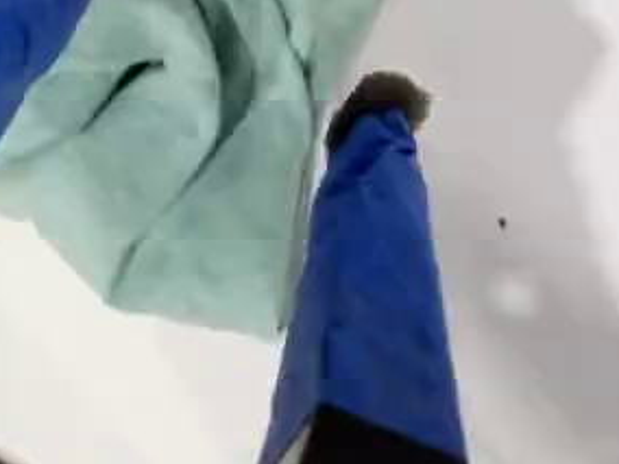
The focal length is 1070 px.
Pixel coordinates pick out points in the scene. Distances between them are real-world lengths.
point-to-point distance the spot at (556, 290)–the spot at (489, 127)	49 mm
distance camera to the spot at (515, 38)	288 mm
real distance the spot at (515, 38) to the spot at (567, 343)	86 mm
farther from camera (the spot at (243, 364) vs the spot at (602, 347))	the spot at (243, 364)
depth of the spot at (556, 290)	295 mm
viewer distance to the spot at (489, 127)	296 mm
